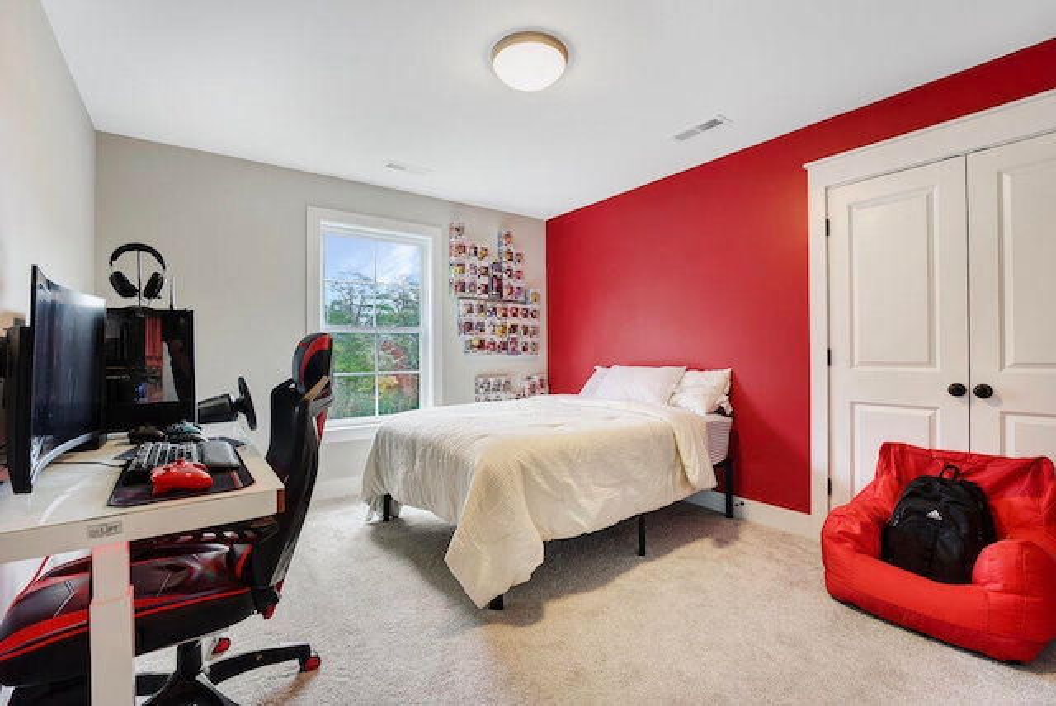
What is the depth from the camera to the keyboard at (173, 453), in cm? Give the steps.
Edges: (124, 468), (240, 458)
Physical size across the view ≈ 33.0 cm
Size in pixels = √((240 - 124)² + (468 - 458)²) = 116 px
Focal length ≈ 490 px
Distance from the camera = focal length × physical size / size in pixels = 490 × 33.0 / 116 = 139.4 cm
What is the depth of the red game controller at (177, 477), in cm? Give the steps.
Edges: (150, 481), (212, 477)
Physical size across the view ≈ 14.0 cm
Size in pixels = √((212 - 150)² + (481 - 477)²) = 62 px
Distance from the camera = focal length × physical size / size in pixels = 490 × 14.0 / 62 = 110.6 cm
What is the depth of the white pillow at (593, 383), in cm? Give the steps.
Edges: (602, 366), (584, 397)
Physical size across the view ≈ 30.9 cm
Size in pixels = √((602 - 584)² + (397 - 366)²) = 36 px
Distance from the camera = focal length × physical size / size in pixels = 490 × 30.9 / 36 = 420.6 cm
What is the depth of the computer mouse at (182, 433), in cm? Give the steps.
Edges: (165, 437), (205, 437)
Physical size across the view ≈ 15.5 cm
Size in pixels = 205 - 165 = 40 px
Distance from the camera = focal length × physical size / size in pixels = 490 × 15.5 / 40 = 189.9 cm
